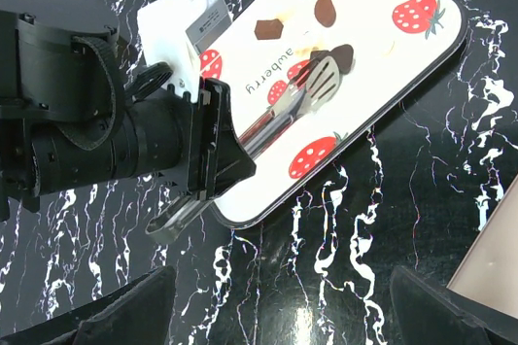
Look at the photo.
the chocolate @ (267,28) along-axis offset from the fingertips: 43.9 cm
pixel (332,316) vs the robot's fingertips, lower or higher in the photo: lower
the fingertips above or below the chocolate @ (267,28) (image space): below
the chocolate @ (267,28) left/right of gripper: left
